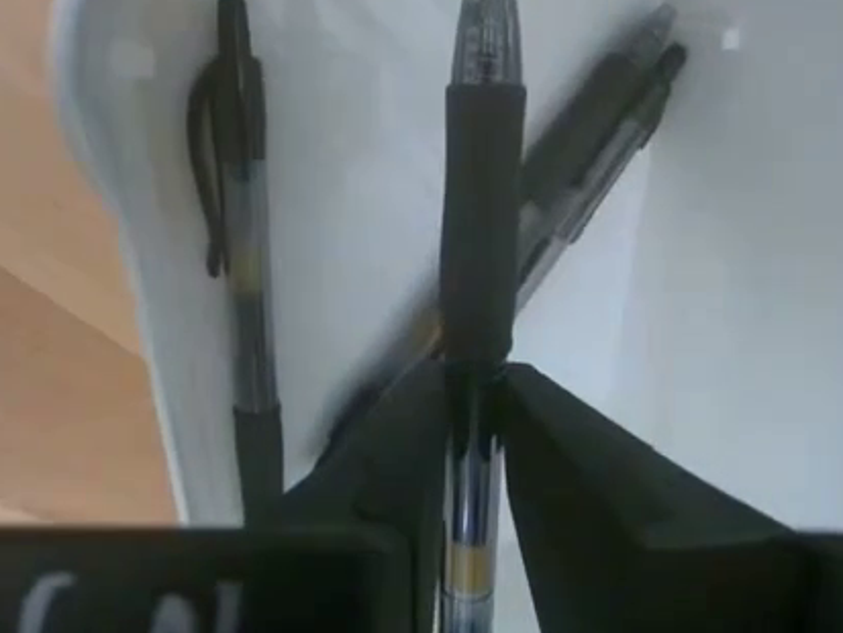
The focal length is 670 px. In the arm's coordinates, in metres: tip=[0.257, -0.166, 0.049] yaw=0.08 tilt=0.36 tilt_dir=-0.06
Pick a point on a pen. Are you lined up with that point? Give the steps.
Pen: at (229, 86)
Going straight down, the gripper lands at: (364, 279)
Offset right in the picture: about -0.028 m
Offset up in the picture: about 0.046 m
Picture right, in the arm's axes = (cos(yaw), sin(yaw)) = (cos(0.08), sin(0.08)) = (0.997, 0.080)
Picture up, in the arm's axes = (-sin(yaw), cos(yaw)) = (-0.080, 0.997)
Move = offset right * picture right + offset up * picture up = -0.028 * (0.997, 0.080) + 0.046 * (-0.080, 0.997) = (-0.032, 0.044) m
Goal = tip + move = (0.257, -0.166) + (-0.032, 0.044) = (0.225, -0.122) m
Distance to move = sqrt((-0.032)^2 + 0.044^2) = 0.054 m
Lined up (within 0.02 m)? 0.054 >= 0.02, so no
